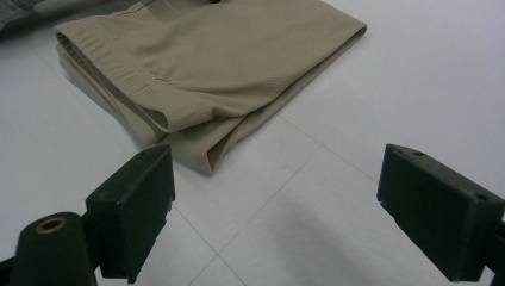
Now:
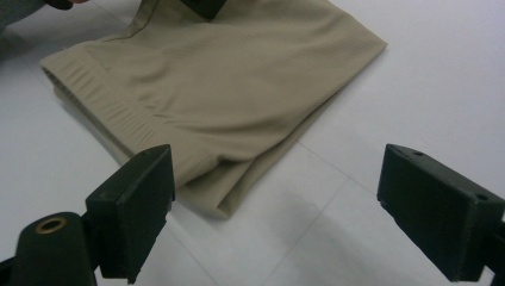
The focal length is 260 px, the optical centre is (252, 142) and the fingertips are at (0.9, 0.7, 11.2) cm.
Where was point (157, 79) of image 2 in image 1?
[161, 50]
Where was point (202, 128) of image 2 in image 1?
[199, 89]
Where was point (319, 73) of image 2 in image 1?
[304, 46]
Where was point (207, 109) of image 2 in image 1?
[204, 75]
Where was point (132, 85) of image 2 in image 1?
[138, 53]
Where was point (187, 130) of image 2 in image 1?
[186, 90]
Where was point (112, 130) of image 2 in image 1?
[119, 86]
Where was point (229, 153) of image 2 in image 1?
[223, 107]
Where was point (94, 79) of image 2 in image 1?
[104, 45]
